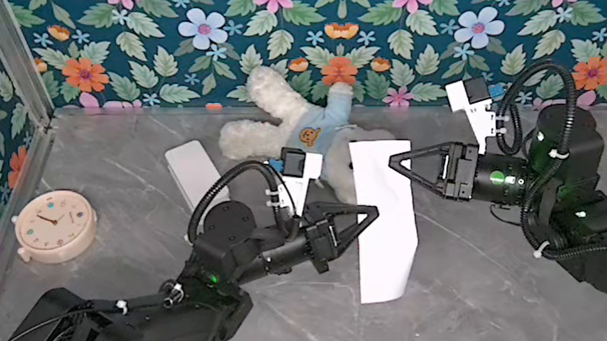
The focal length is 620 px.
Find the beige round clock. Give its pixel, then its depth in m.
(52, 226), 1.023 m
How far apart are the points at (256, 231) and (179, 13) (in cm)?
57.0
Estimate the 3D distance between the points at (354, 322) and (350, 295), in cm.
4.6
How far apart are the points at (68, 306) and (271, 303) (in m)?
0.49
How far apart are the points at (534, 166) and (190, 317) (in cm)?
39.1
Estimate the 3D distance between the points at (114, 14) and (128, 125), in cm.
22.2
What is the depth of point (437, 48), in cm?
115.8
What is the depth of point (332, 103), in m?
1.10
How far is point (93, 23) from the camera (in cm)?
110.4
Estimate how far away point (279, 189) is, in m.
0.74
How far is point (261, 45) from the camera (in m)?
1.15
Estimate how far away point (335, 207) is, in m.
0.75
